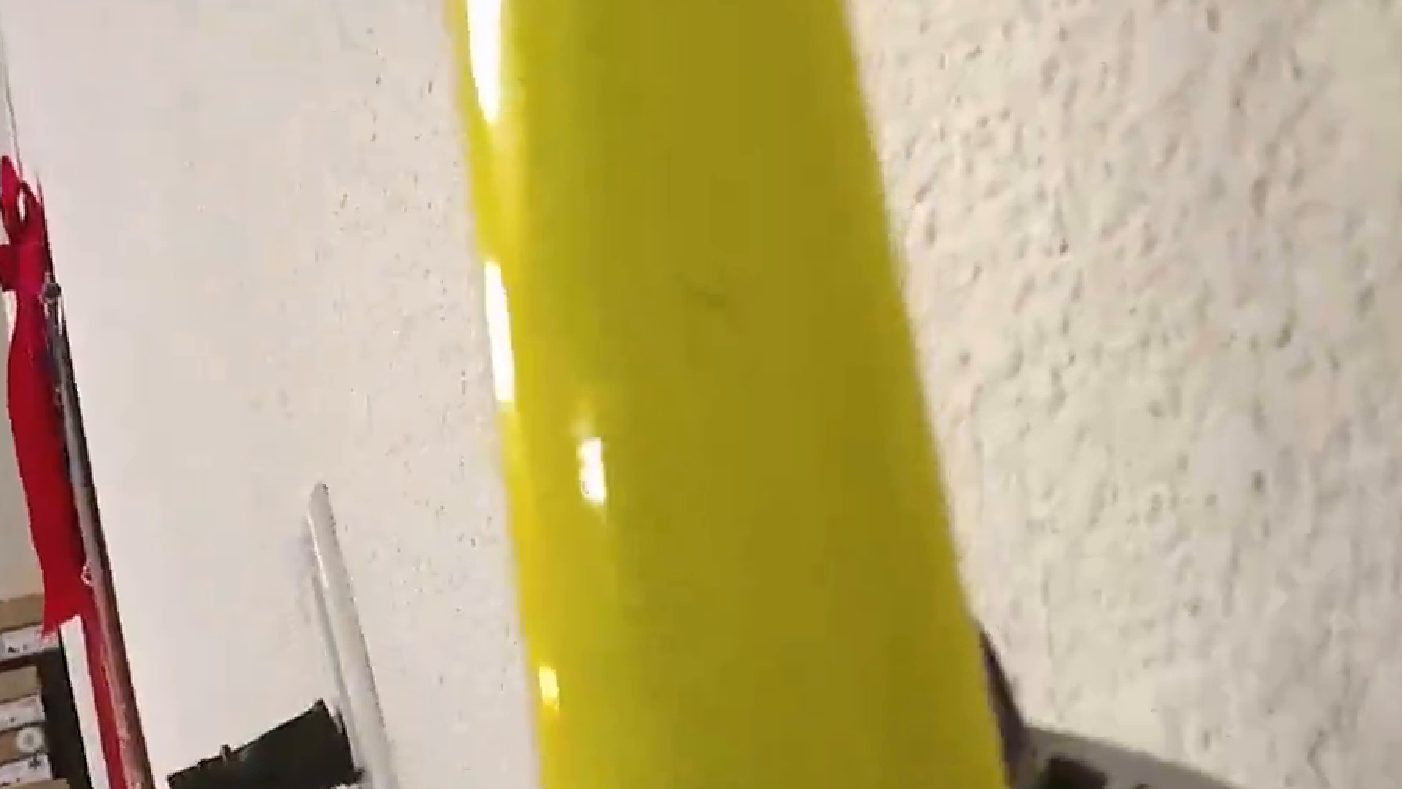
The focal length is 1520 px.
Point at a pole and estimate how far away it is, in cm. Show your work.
Pixel: (636, 83)
Edge pixels: (466, 141), (856, 61)
Size in the image = √((856 - 466)² + (141 - 61)²) = 398 px
True size ≈ 2.2 cm
Depth = focal length × true size / size in the image = 1520 × 2.2 / 398 = 8.4 cm
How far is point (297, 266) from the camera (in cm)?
47.9
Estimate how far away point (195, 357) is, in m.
0.710
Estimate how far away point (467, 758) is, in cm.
38.6
